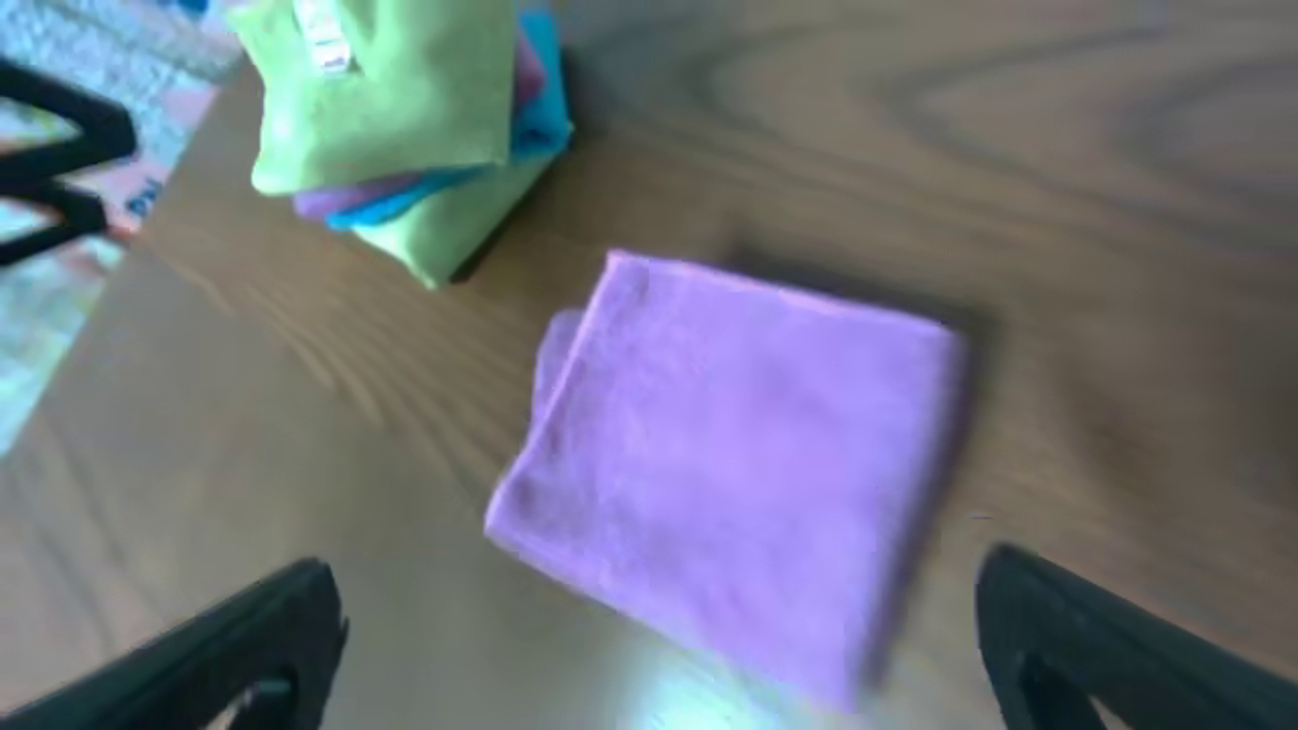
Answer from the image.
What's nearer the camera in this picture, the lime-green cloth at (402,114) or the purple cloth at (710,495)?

The purple cloth.

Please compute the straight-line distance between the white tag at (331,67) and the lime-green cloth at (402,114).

6.0 cm.

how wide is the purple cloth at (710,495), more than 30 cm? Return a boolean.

False

